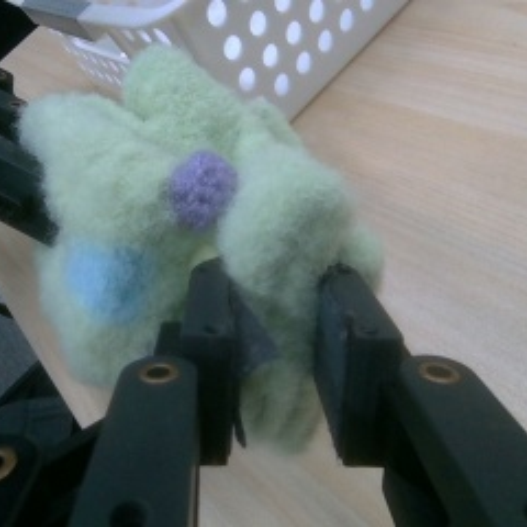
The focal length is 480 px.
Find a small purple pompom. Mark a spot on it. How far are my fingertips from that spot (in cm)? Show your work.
Where the fingertips would meet: pixel (262, 291), depth: about 11.2 cm
Small purple pompom: pixel (200, 185), depth: about 9.0 cm
Ahead = object depth - fingertip depth = 9.0 - 11.2 = -2.2 cm
Right of the fingertips: about -1.3 cm
Down from the fingertips: about -2.1 cm
Distance = sqrt(ahead^2 + right^2 + down^2) = sqrt((-2.2)^2 + (-1.3)^2 + (-2.1)^2) = 3.3 cm
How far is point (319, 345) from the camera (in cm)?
8.9
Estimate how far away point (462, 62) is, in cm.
20.7
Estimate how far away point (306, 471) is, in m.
0.145
